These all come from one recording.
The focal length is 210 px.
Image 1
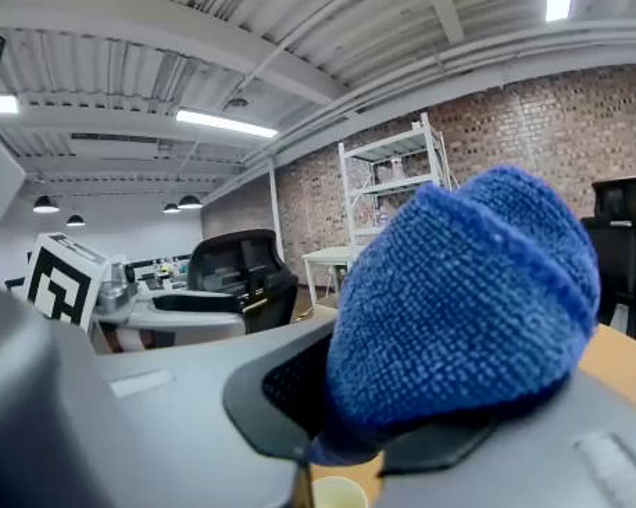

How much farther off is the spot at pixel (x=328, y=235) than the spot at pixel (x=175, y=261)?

The spot at pixel (x=328, y=235) is 0.69 meters farther back.

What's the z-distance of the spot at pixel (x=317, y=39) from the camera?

Its depth is about 1.44 meters.

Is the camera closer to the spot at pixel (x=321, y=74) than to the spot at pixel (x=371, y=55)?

No.

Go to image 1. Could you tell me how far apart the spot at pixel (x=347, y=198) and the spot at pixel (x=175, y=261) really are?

It's about 2.37 meters.

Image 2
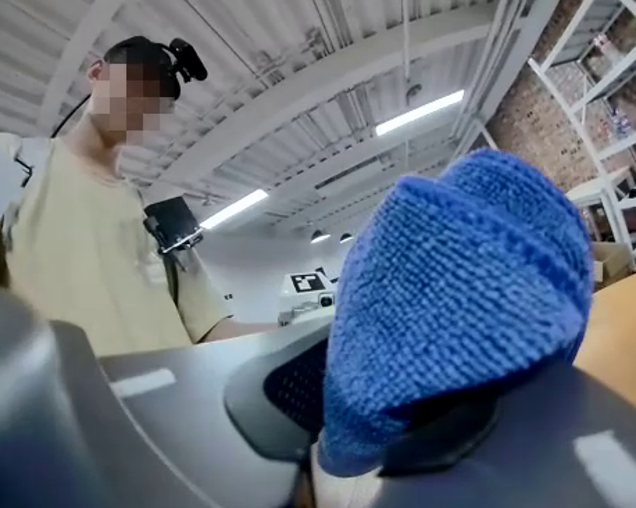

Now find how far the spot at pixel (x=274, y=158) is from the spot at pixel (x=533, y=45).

roughly 3.69 meters

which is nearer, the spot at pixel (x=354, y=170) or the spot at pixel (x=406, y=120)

Looks like the spot at pixel (x=406, y=120).

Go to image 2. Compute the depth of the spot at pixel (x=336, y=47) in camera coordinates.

I'd estimate 1.40 meters.

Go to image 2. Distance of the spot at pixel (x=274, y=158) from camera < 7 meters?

Yes.

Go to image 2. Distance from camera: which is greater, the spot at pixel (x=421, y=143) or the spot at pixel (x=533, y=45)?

That would be the spot at pixel (x=421, y=143).

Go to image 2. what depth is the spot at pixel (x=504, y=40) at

I'd estimate 0.89 meters.

